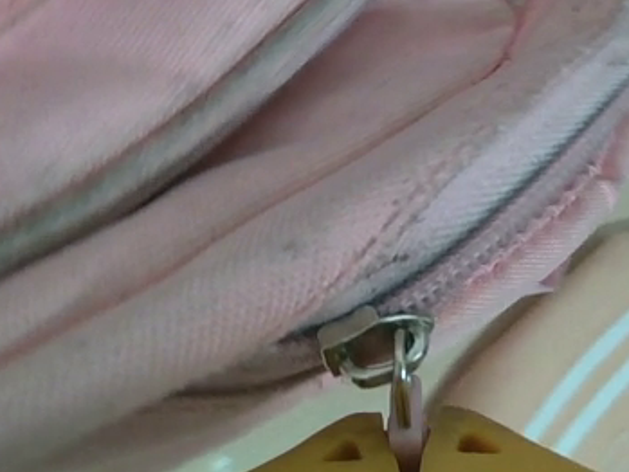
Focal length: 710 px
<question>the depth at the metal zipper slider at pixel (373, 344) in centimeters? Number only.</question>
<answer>9.2</answer>
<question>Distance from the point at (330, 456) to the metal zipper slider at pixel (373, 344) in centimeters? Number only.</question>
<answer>1.6</answer>
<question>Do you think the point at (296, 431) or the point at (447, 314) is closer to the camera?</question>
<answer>point at (447, 314)</answer>
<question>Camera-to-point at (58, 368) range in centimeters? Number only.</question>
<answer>10.8</answer>
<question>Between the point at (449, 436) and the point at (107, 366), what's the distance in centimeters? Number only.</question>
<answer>5.0</answer>
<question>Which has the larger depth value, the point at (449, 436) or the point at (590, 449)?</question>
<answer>point at (590, 449)</answer>
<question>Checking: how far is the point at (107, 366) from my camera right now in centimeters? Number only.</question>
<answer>10.4</answer>
